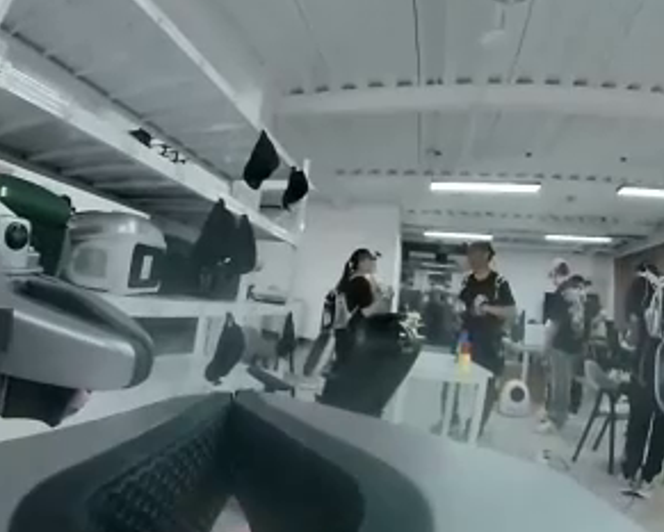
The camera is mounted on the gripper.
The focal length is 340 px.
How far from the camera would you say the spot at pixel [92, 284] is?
Its depth is about 2.8 ft.
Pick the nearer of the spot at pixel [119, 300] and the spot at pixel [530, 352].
Looks like the spot at pixel [119, 300].
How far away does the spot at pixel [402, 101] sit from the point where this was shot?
That's 8.9 ft.
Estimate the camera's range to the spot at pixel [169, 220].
Close to 5.8 ft.
